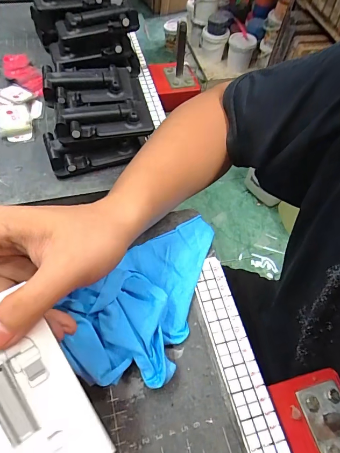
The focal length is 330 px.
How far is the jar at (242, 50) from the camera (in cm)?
155.4
